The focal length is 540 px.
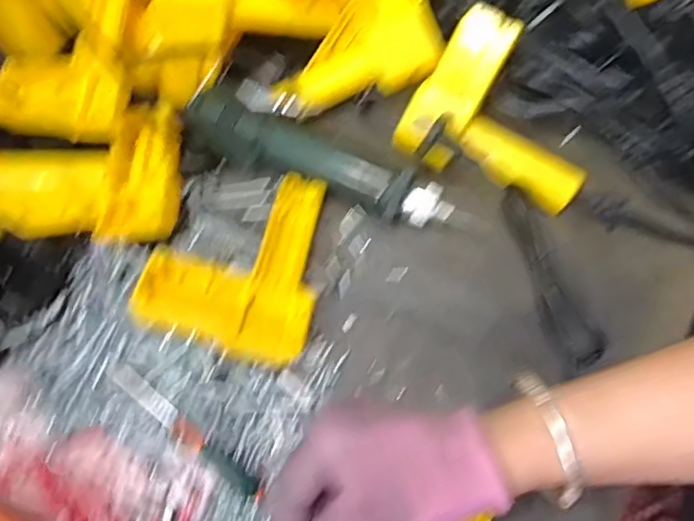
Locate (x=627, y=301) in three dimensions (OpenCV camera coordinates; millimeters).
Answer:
(215, 31, 416)

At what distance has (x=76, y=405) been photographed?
37.7cm

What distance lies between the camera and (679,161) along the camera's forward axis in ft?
1.405

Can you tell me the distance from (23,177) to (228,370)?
227 mm

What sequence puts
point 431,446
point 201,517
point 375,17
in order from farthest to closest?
point 375,17
point 201,517
point 431,446

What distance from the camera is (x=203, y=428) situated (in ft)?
1.226

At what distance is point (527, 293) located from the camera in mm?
409

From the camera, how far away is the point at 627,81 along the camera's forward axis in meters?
0.436

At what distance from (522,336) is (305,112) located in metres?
0.241

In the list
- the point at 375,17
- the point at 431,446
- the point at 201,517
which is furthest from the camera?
the point at 375,17

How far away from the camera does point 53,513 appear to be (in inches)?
14.26

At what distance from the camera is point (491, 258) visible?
0.420m

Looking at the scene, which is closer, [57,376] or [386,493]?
[386,493]

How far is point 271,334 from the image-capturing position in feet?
1.244

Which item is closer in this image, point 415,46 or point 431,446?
point 431,446

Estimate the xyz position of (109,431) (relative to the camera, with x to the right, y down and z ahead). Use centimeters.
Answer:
(-16.4, 11.8, 37.4)

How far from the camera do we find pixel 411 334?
408 mm

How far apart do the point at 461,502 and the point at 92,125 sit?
0.362m

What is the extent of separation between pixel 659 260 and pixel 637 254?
0.67 inches

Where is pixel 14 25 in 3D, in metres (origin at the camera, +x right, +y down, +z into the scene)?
(-0.266, -0.188, 0.433)

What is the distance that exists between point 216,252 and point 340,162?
0.394 feet

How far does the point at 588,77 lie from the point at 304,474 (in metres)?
0.358
